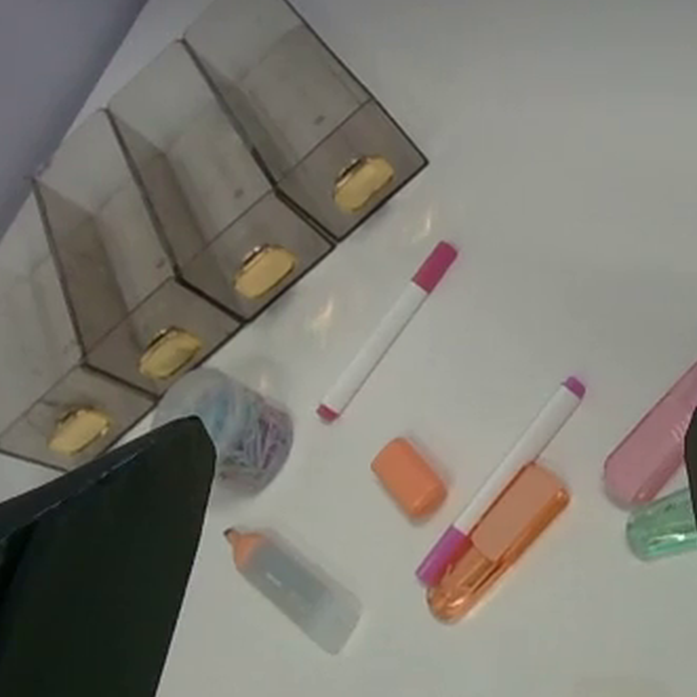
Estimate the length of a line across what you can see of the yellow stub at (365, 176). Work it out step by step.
Physical size ≈ 3.9 cm
Endpoints: (337, 205), (384, 159)
Apparent size = √((384 − 337)² + (205 − 159)²) = 66 px
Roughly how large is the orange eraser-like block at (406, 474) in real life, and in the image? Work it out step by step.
Physical size ≈ 4.3 cm
Endpoints: (384, 446), (434, 511)
Apparent size = √((434 − 384)² + (511 − 446)²) = 82 px
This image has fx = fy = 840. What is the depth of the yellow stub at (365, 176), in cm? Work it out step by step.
Depth = focal length × physical size ÷ apparent size = 840 × 3.9 ÷ 66 = 49.6 cm
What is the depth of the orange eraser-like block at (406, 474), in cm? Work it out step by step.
Depth = focal length × physical size ÷ apparent size = 840 × 4.3 ÷ 82 = 44.0 cm
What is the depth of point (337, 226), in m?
0.519
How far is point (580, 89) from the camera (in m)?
0.493
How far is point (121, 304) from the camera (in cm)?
59.9
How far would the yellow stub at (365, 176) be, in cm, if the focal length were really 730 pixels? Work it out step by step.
Depth = focal length × physical size ÷ apparent size = 730 × 3.9 ÷ 66 = 43.1 cm
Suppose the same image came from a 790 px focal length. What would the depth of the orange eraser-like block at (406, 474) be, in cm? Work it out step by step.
Depth = focal length × physical size ÷ apparent size = 790 × 4.3 ÷ 82 = 41.4 cm
